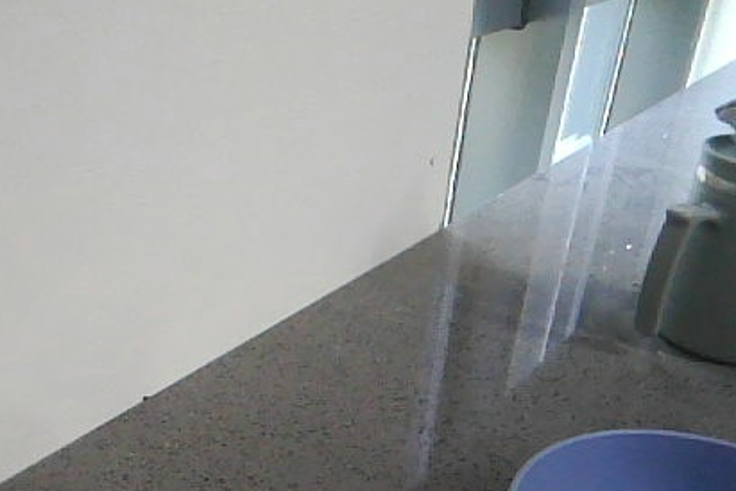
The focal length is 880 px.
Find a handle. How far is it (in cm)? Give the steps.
Location: (683, 219)
Edge pixels: (636, 318), (698, 204)
Apparent span = √((698 - 636)² + (318 - 204)²) = 130 px
Real span ≈ 7.7 cm
Depth = focal length · real span / apparent span = 880 · 7.7 / 130 = 52.1 cm
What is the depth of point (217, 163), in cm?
47.6
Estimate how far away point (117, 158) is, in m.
0.418
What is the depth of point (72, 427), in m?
0.460
